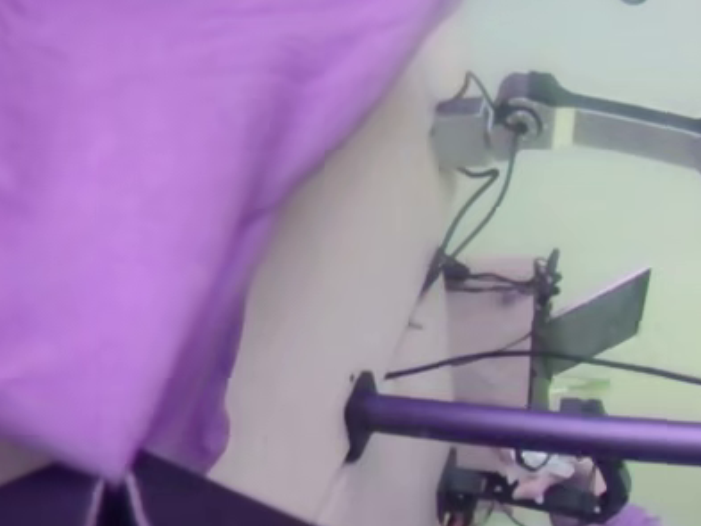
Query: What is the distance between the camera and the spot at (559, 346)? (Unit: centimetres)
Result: 121.5cm
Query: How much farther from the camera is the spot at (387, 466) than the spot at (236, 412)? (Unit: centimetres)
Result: 22.1cm
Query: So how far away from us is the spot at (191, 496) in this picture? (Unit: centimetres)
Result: 7.3cm
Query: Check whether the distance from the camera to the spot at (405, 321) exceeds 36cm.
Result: yes
